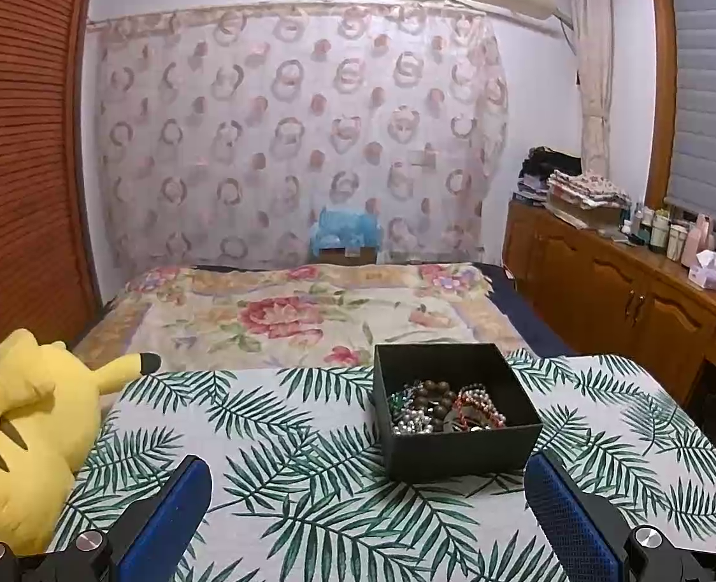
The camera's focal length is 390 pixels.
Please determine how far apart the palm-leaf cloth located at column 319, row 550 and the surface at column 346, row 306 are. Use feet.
Just about 3.4 ft.

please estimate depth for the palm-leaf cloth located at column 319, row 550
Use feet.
It's about 0.8 ft away.

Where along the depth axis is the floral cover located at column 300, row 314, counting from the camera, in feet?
It's roughly 4.0 ft from the lens.

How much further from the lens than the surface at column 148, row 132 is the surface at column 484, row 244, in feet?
It's 1.8 ft farther away.

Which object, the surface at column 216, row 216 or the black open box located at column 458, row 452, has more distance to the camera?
The surface at column 216, row 216 sits farther back.

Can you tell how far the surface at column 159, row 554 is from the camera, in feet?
The depth is 0.2 ft.

